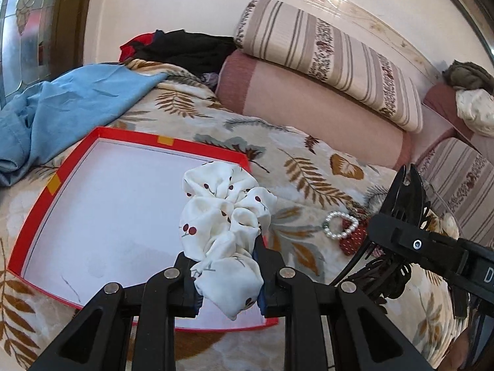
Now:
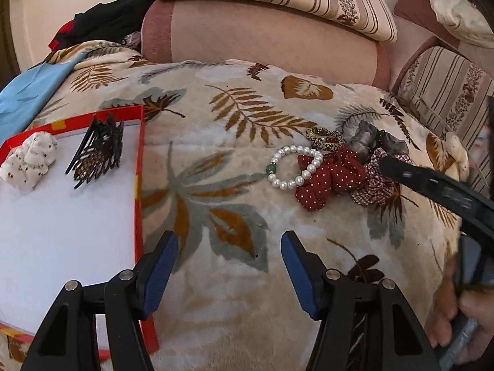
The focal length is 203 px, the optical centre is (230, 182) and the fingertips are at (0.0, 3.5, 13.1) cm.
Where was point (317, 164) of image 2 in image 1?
[355, 226]
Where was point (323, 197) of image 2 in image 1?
[357, 247]
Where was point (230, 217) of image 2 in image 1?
[304, 251]
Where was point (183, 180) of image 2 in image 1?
[275, 220]
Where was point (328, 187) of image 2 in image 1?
[360, 241]
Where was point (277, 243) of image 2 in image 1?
[329, 270]
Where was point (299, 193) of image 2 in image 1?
[342, 243]
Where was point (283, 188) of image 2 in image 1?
[333, 238]
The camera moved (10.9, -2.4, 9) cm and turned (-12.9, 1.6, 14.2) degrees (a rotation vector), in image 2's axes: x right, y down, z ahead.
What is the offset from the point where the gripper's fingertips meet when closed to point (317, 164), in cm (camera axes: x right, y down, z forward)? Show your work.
In image 1: (355, 226)
Lens distortion: too large to triangulate
Depth by eye ≈ 20.1 cm
Right of the camera ≈ 9.2 cm
Down from the camera ≈ -1.9 cm
From the fingertips = (right, down, depth) - fingertips = (9.2, -1.9, 20.1) - (0.0, 3.5, 13.1) = (9.2, -5.4, 7.0) cm
Between the fingers? no
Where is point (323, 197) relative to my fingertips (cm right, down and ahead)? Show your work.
In image 1: (357, 247)
Lens distortion: too large to triangulate
Depth by eye ≈ 18.5 cm
Right of the camera ≈ 9.2 cm
Down from the camera ≈ 1.5 cm
From the fingertips = (right, down, depth) - fingertips = (9.2, 1.5, 18.5) - (0.0, 3.5, 13.1) = (9.2, -2.0, 5.4) cm
Between the fingers? no
